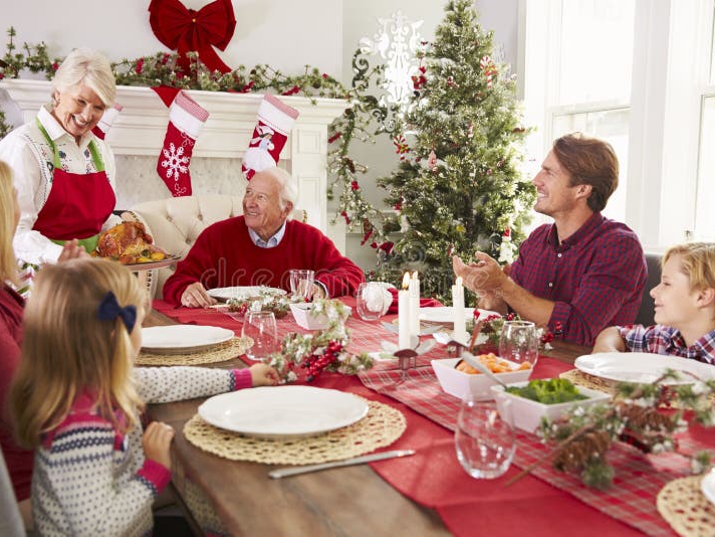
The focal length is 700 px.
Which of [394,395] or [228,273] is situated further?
[228,273]

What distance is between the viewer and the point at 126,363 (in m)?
1.10

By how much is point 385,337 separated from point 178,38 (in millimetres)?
2998

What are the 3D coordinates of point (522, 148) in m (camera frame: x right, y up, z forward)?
(1.06, 0.77, 4.48)

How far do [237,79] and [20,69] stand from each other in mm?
1219

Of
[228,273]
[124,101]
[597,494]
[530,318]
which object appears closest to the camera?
[597,494]

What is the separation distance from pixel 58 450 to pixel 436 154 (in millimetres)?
3674

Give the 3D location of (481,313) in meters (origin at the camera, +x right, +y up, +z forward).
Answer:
(0.35, -0.13, 1.99)

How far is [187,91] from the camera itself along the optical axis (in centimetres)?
406

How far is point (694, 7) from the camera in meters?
3.60

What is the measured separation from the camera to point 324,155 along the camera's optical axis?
464cm

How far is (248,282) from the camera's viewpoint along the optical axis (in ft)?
9.34

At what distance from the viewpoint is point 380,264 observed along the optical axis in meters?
4.85

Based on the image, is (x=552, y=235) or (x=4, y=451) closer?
(x=4, y=451)

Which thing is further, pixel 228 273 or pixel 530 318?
pixel 228 273

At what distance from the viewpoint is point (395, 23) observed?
521 cm

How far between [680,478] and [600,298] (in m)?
1.15

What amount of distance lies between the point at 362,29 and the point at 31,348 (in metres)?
4.52

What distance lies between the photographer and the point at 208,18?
417 centimetres

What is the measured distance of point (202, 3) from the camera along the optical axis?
424cm

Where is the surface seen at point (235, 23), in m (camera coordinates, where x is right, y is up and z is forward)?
(-0.75, 1.51, 4.30)

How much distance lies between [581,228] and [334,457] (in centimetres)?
154

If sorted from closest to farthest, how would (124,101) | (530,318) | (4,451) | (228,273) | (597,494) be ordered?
(597,494) → (4,451) → (530,318) → (228,273) → (124,101)
